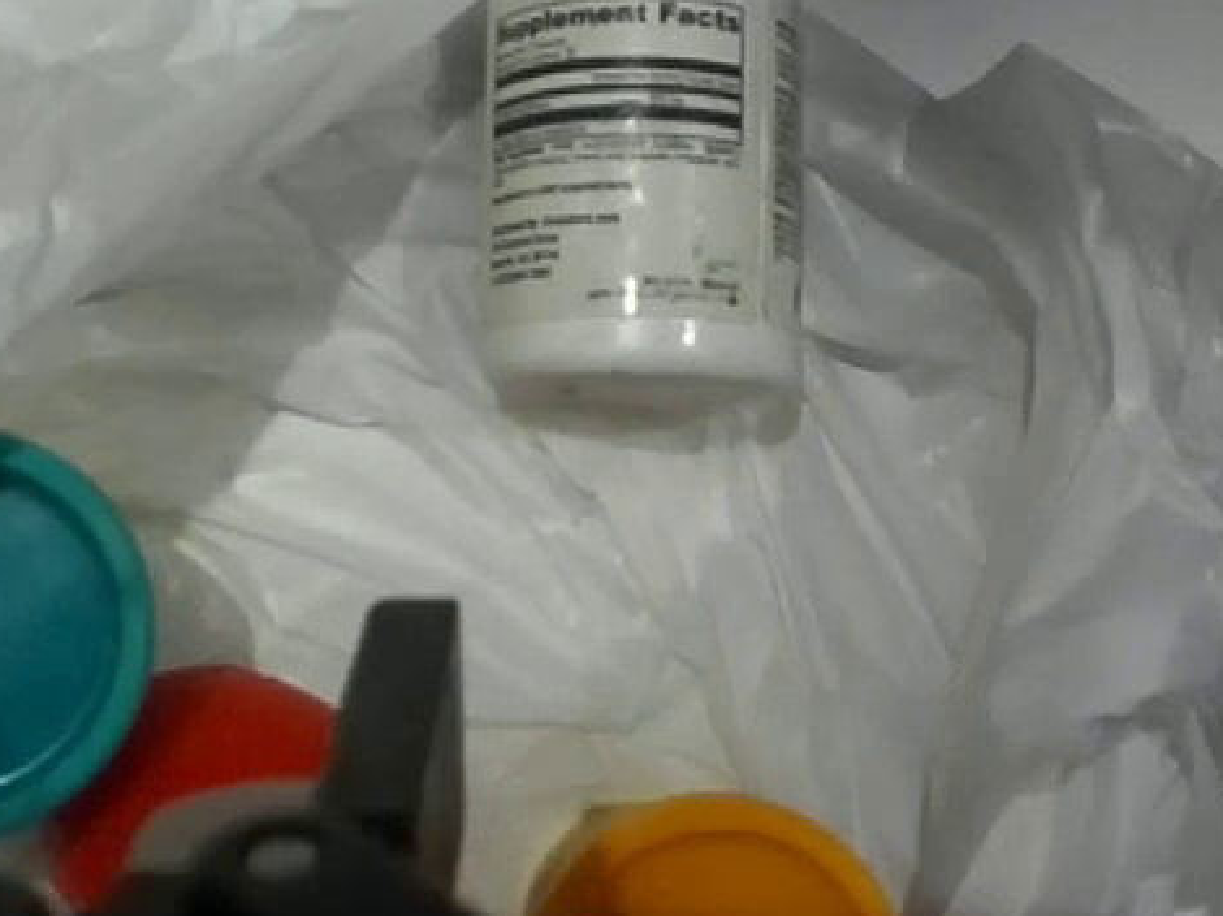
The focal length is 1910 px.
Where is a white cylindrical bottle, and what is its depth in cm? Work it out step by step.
Pixel: (646, 160)
Endpoints: (483, 100), (803, 106)
Apparent span = √((803 - 483)² + (106 - 100)²) = 320 px
Real span ≈ 4.4 cm
Depth = focal length × real span / apparent span = 1910 × 4.4 / 320 = 26.3 cm
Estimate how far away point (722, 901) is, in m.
0.244
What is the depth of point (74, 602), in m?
0.236
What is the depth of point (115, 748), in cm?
23.1
